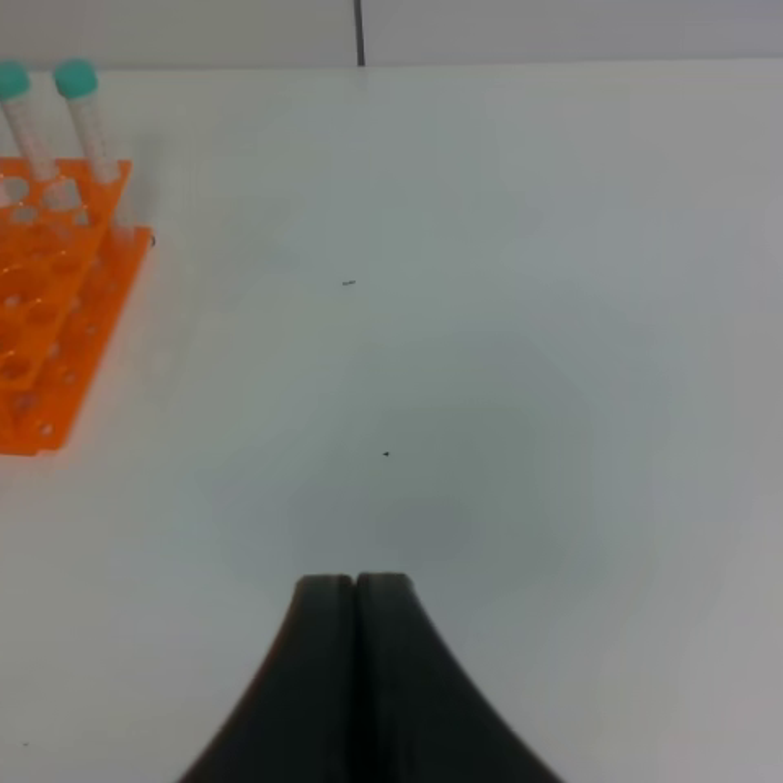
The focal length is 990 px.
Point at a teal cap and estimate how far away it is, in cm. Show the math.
Pixel: (75, 74)
Opposite edges: (55, 83), (95, 73)
Size in pixels = √((95 - 55)² + (83 - 73)²) = 41 px
Physical size ≈ 2.0 cm
Depth = focal length · physical size / size in pixels = 990 · 2.0 / 41 = 48.3 cm
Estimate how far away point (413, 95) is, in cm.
67.7
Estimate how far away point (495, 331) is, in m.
0.53
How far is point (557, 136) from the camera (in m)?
0.63
